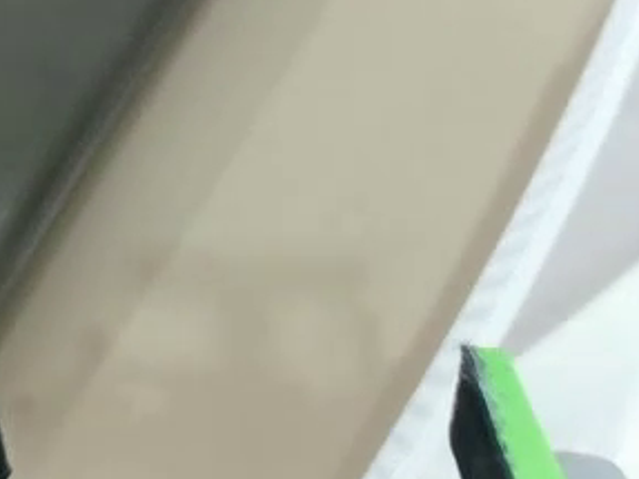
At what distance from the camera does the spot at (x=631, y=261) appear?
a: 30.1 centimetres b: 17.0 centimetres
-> a
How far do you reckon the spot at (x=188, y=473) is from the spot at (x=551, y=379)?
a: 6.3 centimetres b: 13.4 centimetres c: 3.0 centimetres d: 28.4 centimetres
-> b
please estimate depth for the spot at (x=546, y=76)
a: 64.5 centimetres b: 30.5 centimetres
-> b
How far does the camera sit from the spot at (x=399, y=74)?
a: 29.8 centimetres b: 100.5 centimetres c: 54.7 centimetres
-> a
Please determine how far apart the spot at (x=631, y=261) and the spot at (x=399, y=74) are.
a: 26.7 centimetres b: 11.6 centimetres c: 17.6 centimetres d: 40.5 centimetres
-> b
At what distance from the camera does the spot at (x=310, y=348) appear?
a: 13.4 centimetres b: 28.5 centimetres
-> b
